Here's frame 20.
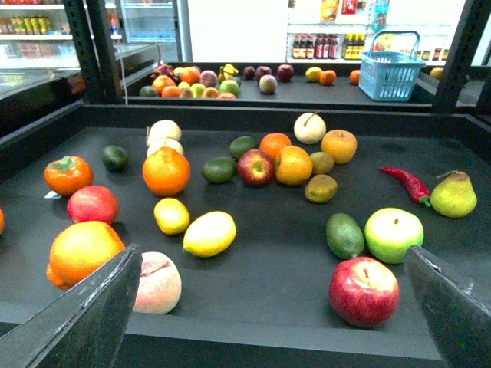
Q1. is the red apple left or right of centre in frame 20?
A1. Right.

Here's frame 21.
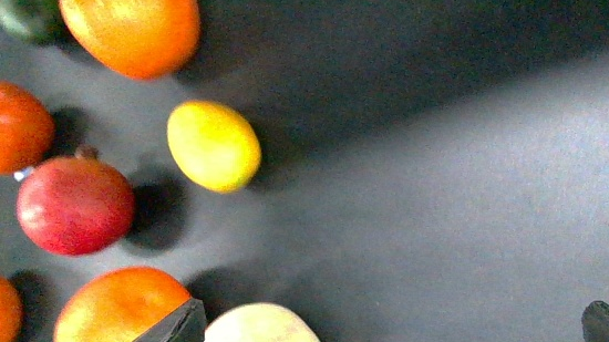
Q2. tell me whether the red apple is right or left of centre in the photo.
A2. Left.

